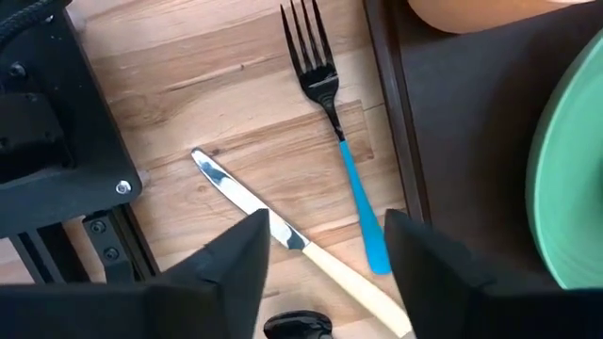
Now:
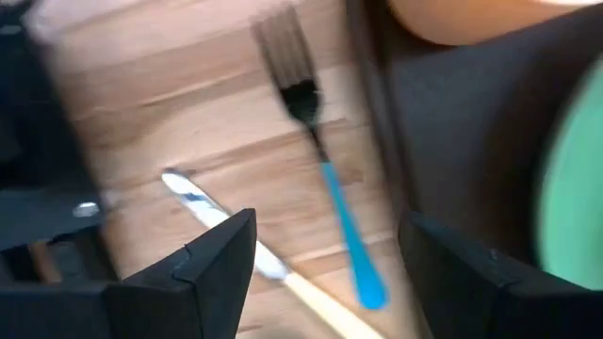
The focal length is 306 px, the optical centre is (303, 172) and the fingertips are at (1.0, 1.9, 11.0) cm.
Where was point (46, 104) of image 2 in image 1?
[81, 88]
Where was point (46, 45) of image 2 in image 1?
[79, 32]
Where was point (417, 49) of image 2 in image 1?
[426, 36]
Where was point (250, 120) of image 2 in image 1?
[271, 102]
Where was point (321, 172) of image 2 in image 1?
[336, 150]
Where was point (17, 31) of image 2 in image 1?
[50, 19]
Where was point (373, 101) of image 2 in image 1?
[385, 84]
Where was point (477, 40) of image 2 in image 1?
[478, 29]
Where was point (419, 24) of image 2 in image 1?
[431, 14]
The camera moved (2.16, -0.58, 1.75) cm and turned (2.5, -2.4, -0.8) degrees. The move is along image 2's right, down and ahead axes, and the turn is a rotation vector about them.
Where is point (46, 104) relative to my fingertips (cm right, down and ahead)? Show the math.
Same point in image 1: (81, 88)
Lens distortion: small
Without the rotation = (81, 88) rotated by (-2.5, 2.4, 0.8) degrees = (103, 101)
Shift in x = 103 − 46 = 57 px
Pixels from centre = 103 − 303 = -200 px
Depth = (focal length × move right − pixels from centre × move ahead) ÷ shift = (306 × 2.16 − (-200) × 1.75) ÷ 57 = (660.96 − (-350)) ÷ 57 = 1010.96 ÷ 57 = 17.7 cm
Right of the camera ≈ -15.1 cm
Down from the camera ≈ -4.0 cm
Offset = (right, down, depth) − fingertips = (-15.1, -4.0, 17.7) − (1.0, 1.9, 11.0) = (-16.1, -5.9, 6.7) cm
If I closed now, would that point be between the fingertips? no
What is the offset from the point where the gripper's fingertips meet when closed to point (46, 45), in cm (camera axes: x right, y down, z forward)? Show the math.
Same point in image 1: (79, 32)
Lens distortion: small
Without the rotation = (79, 32) rotated by (-2.5, 2.4, 0.8) degrees = (104, 49)
Shift in x = 104 − 46 = 58 px
Pixels from centre = 104 − 303 = -199 px
Depth = (focal length × move right − pixels from centre × move ahead) ÷ shift = (306 × 2.16 − (-199) × 1.75) ÷ 58 = (660.96 − (-348.25)) ÷ 58 = 1009.21 ÷ 58 = 17.4 cm
Right of the camera ≈ -14.8 cm
Down from the camera ≈ -7.3 cm
Offset = (right, down, depth) − fingertips = (-14.8, -7.3, 17.4) − (1.0, 1.9, 11.0) = (-15.8, -9.2, 6.4) cm
If I closed now, would that point be between the fingertips? no
